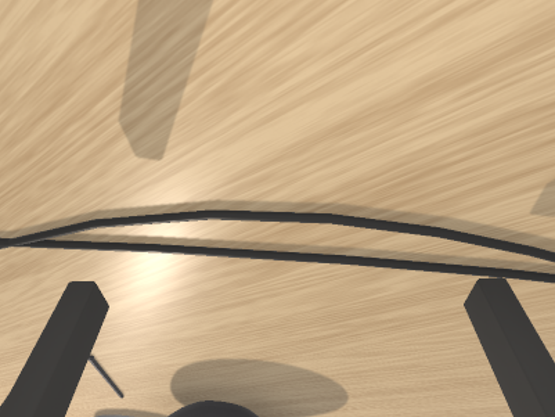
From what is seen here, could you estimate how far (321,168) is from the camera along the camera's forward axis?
9.7cm

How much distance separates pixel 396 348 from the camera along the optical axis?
173 millimetres

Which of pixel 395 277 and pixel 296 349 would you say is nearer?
pixel 395 277

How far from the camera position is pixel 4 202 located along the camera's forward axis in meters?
0.119

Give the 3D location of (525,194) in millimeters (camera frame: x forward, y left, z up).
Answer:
(97, -67, 4)

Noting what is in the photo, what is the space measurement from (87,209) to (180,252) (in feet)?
0.109

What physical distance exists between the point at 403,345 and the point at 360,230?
8.8 centimetres

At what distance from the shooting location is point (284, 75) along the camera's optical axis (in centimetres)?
7.9

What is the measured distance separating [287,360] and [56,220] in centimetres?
13.7

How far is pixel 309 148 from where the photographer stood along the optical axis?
92 mm

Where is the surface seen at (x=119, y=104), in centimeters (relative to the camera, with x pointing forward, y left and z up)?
(8.8, 3.9, 2.5)

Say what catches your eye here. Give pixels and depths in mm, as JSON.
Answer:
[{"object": "hex key", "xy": [105, 376], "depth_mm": 243}]

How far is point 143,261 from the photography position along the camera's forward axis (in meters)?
0.138

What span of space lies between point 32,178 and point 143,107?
5.0cm

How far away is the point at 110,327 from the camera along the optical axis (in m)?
0.187

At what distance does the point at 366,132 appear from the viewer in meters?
0.087
